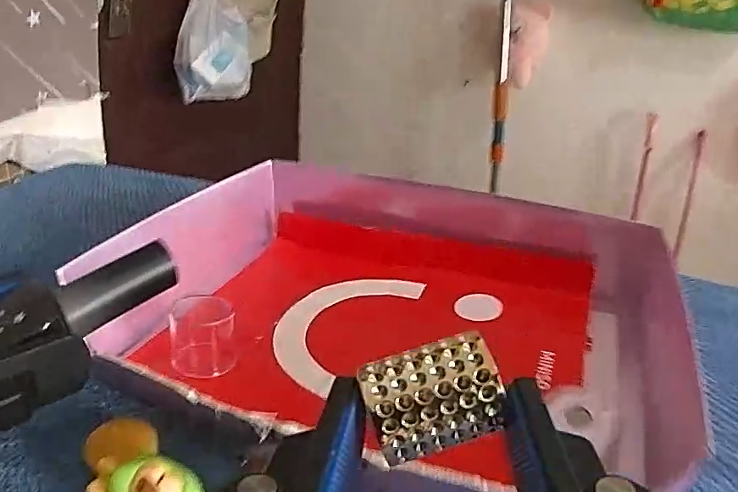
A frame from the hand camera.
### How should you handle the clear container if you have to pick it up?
Gently, with a light grip

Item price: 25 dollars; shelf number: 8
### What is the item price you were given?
25 dollars

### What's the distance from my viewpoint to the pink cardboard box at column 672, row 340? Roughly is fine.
The camera is 25 centimetres from the pink cardboard box at column 672, row 340.

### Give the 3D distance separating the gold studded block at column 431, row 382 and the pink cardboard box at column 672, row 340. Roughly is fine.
19 centimetres or so.

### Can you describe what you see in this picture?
A black gripper holds a gold studded block in front of a shallow pink box with a red sheet and a small clear cup inside, all resting on a blue textured cloth.

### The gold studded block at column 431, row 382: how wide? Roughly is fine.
About 3 centimetres.

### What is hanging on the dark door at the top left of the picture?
A plastic bag

